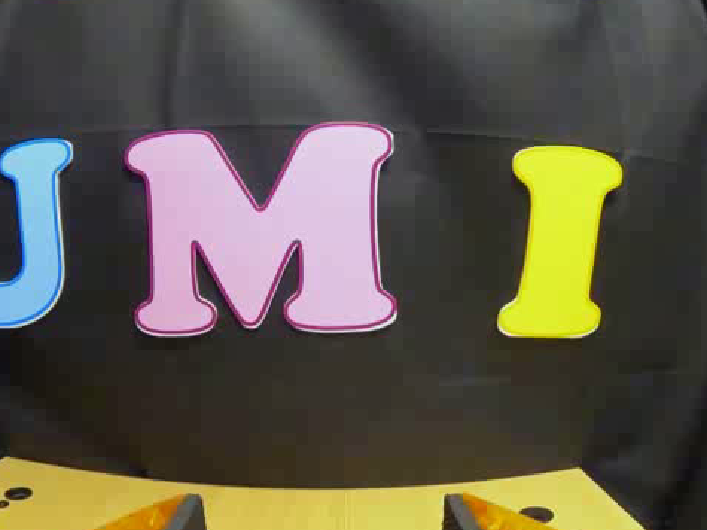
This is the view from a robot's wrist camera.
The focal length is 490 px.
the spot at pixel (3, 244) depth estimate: 0.570 meters
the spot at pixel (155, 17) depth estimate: 0.569 meters
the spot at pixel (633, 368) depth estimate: 0.670 meters
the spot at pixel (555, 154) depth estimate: 0.624 meters
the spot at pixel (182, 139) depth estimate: 0.580 meters
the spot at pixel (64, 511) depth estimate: 0.562 meters
